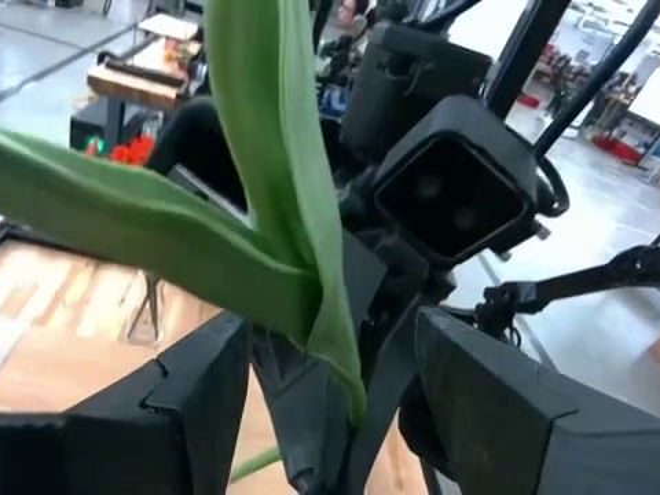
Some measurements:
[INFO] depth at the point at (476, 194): 0.16 metres
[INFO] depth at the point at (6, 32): 3.75 metres
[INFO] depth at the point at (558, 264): 3.19 metres
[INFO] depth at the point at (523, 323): 2.79 metres
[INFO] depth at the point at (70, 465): 0.04 metres
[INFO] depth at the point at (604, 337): 2.92 metres
